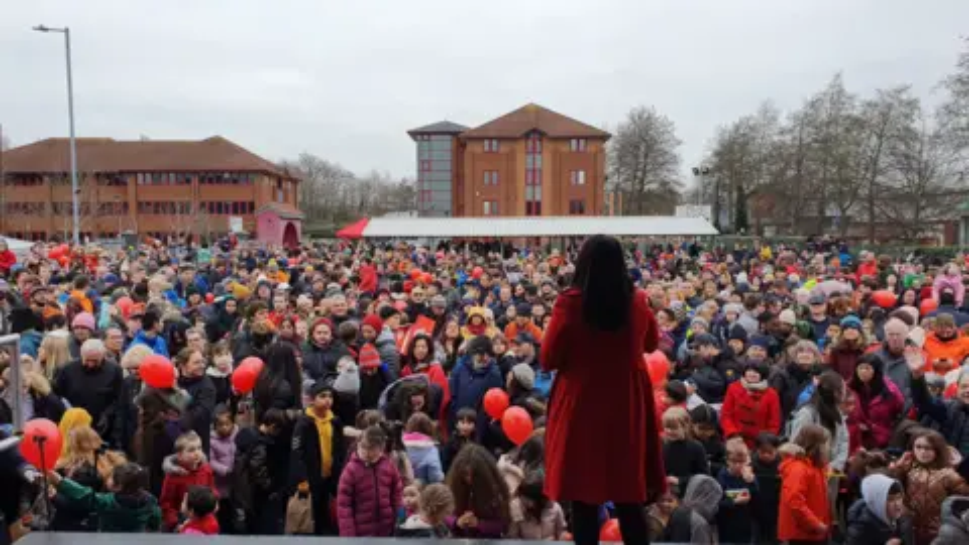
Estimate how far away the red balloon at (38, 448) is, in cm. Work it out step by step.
Edges: (40, 418), (41, 471)
Real span: about 32.2 cm
Apparent span = sqrt((41 - 40)^2 + (471 - 418)^2) = 53 px
Focal length: about 720 px
Depth = focal length * real span / apparent span = 720 * 32.2 / 53 = 437.4 cm
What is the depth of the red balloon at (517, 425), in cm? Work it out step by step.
Edges: (517, 405), (517, 445)
Real span: about 30.9 cm
Apparent span = 445 - 405 = 40 px
Depth = focal length * real span / apparent span = 720 * 30.9 / 40 = 556.2 cm
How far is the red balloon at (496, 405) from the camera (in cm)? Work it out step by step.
Edges: (496, 387), (496, 420)
Real span: about 27.5 cm
Apparent span = 420 - 387 = 33 px
Depth = focal length * real span / apparent span = 720 * 27.5 / 33 = 600.0 cm
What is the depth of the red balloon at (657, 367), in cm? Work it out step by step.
Edges: (651, 352), (662, 387)
Real span: about 33.9 cm
Apparent span = sqrt((662 - 651)^2 + (387 - 352)^2) = 37 px
Depth = focal length * real span / apparent span = 720 * 33.9 / 37 = 659.7 cm
